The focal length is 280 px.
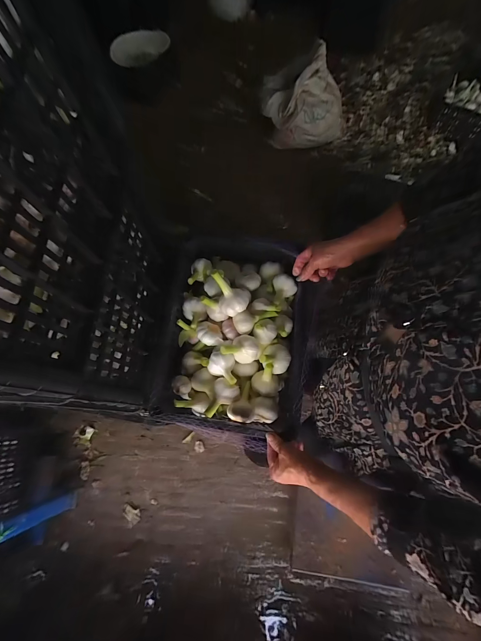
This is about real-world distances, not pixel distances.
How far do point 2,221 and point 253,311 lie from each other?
1.538 ft

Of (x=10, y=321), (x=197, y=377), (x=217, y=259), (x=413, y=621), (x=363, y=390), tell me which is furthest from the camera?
(x=413, y=621)

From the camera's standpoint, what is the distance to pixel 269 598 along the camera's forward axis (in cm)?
93.0

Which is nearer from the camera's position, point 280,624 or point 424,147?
point 280,624

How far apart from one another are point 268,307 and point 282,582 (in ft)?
3.391

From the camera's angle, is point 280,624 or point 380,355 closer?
point 380,355

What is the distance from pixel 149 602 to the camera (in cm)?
92.6

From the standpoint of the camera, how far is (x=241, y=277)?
0.677 m

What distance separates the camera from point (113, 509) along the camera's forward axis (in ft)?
3.484

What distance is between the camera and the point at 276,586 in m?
0.943

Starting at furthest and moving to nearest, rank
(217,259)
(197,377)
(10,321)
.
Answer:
(217,259)
(197,377)
(10,321)

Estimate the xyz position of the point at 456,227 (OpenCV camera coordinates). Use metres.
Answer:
(0.189, -0.080, 0.251)

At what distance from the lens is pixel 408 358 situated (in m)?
0.237

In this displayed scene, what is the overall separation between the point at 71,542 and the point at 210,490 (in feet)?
1.918

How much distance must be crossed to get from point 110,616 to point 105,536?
0.835ft

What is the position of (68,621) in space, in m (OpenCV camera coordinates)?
(-0.626, 1.101, 0.925)

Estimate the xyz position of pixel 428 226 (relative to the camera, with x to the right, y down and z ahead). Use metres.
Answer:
(0.181, -0.088, 0.276)

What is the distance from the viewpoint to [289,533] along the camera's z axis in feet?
3.295

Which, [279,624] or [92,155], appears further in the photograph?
[279,624]

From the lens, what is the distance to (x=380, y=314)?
26.9 cm

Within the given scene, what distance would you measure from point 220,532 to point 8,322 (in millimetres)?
1147

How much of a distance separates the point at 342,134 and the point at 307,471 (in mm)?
2714

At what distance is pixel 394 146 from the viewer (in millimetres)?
2181
